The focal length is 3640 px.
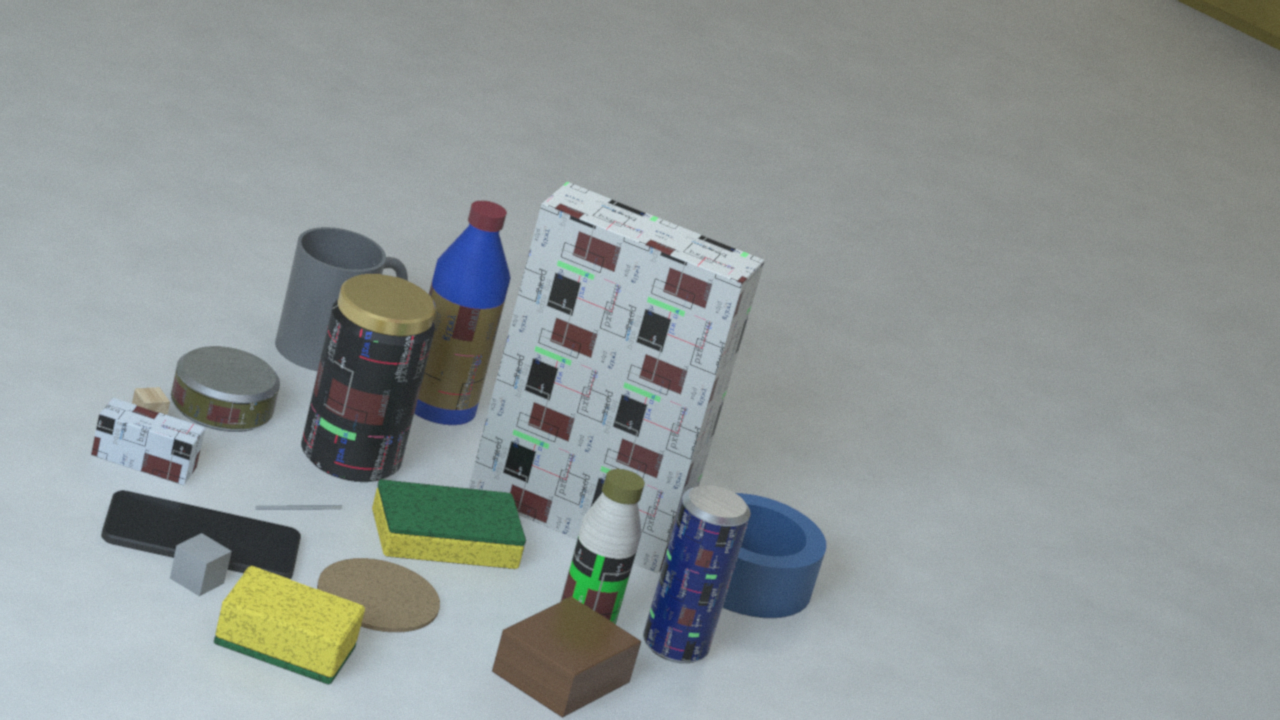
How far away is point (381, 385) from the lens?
112.77 inches

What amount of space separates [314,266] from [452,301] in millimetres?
126

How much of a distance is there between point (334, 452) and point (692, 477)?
0.29 metres

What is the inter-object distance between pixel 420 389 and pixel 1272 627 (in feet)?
2.44

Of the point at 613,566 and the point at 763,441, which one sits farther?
the point at 763,441

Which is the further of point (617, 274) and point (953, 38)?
point (953, 38)

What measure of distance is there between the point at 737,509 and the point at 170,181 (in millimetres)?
790

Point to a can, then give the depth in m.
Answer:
(696, 574), 2.751 m

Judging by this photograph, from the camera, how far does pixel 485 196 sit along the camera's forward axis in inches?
134.91

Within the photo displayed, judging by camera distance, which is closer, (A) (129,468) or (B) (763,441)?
(A) (129,468)

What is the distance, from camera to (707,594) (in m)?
2.76

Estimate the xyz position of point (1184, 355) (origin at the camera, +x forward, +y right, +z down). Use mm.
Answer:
(3494, 523, -4)

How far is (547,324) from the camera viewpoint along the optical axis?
2854 mm

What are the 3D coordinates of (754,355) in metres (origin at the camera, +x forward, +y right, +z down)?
(3.275, 0.103, -0.004)

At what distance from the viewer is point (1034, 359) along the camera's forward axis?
340.7 centimetres

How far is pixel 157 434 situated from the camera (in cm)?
282.9

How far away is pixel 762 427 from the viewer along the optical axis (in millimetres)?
3159

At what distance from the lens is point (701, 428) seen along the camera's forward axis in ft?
9.32
